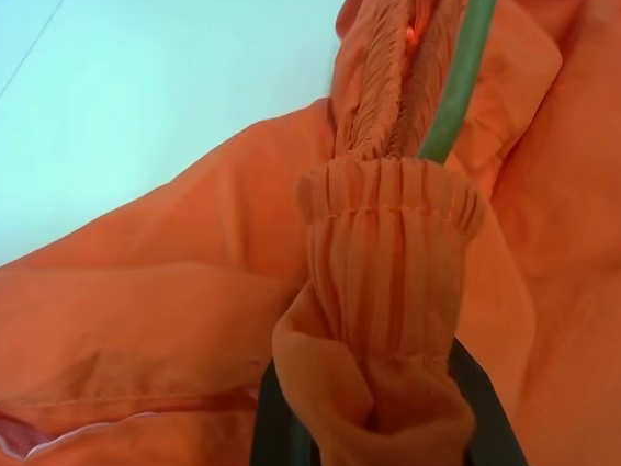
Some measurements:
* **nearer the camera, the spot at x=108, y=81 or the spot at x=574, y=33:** The spot at x=574, y=33
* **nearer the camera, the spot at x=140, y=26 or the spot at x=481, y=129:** The spot at x=481, y=129
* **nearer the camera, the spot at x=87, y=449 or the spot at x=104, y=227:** The spot at x=87, y=449
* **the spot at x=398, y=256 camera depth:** 62 mm
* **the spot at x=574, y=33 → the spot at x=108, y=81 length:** 235 mm
